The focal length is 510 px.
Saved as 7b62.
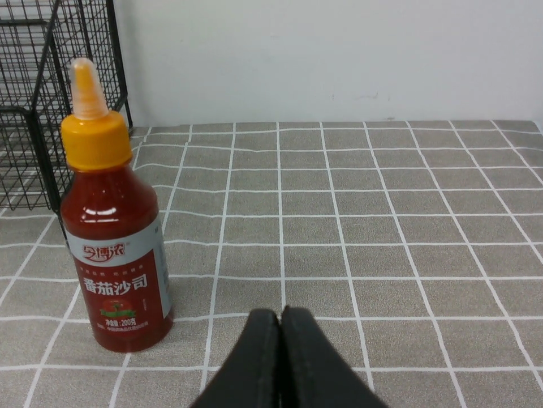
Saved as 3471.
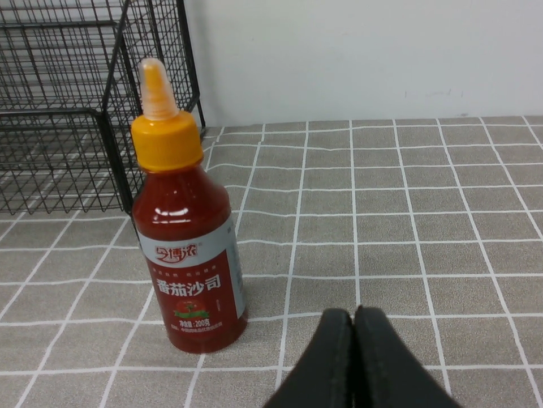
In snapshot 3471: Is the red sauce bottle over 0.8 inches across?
yes
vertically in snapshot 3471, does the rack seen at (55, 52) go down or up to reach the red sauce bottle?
down
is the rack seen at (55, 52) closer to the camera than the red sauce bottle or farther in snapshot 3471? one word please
farther
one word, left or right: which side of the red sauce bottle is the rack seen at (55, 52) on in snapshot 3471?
left
